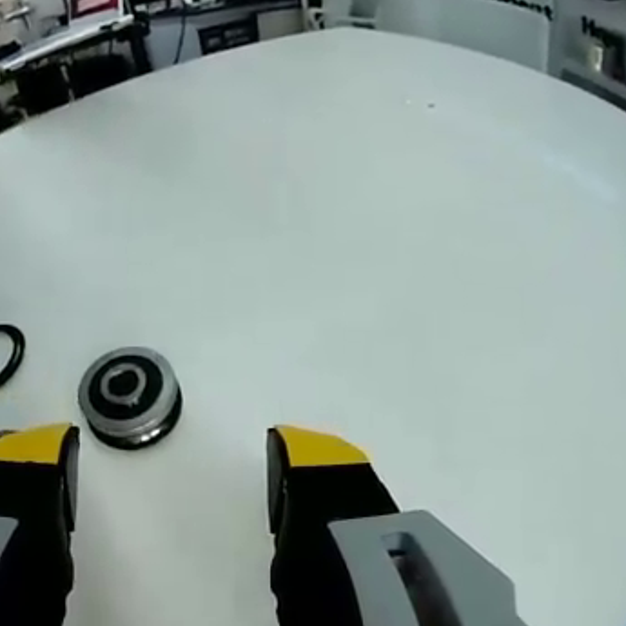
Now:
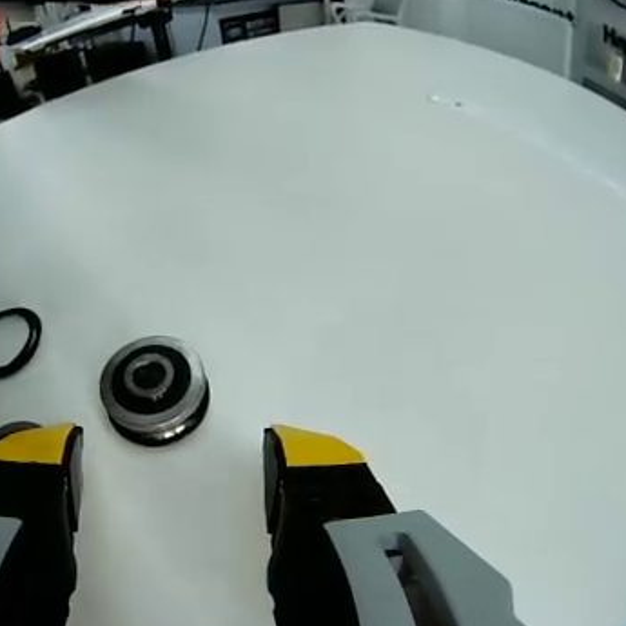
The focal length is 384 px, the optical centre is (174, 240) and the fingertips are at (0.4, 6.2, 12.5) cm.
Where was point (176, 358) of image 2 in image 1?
[149, 366]
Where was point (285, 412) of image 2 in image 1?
[275, 413]
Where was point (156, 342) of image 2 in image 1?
[130, 352]
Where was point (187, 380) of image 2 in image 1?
[159, 386]
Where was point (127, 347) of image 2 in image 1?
[104, 358]
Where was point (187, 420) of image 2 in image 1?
[161, 424]
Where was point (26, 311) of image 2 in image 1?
[10, 327]
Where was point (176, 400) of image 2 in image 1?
[149, 405]
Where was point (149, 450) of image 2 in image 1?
[128, 454]
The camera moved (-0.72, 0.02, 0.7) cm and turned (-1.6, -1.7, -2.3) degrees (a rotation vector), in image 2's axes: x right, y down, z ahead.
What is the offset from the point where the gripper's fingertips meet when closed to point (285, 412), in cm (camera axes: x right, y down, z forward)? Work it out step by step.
Match in image 1: (275, 413)
Lens distortion: too large to triangulate
Depth by eye: about 13.7 cm
Right of the camera: about 4.4 cm
Down from the camera: about 6.8 cm
Offset = (right, down, depth) - fingertips = (4.4, 6.8, 13.7) - (0.4, 6.2, 12.5) = (4.0, 0.6, 1.2) cm
If I closed now, would that point be between the fingertips? maybe
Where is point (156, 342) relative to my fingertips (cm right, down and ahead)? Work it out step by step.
Match in image 1: (130, 352)
Lens distortion: too large to triangulate
Depth by eye: about 15.4 cm
Right of the camera = (x - centre x) * depth / focal length = (156 - 174) * 15.4 / 384 = -0.7 cm
Down from the camera = (y - centre y) * depth / focal length = (342 - 240) * 15.4 / 384 = 4.1 cm
Offset = (right, down, depth) - fingertips = (-0.7, 4.1, 15.4) - (0.4, 6.2, 12.5) = (-1.1, -2.1, 2.9) cm
If I closed now, would that point be between the fingertips? no
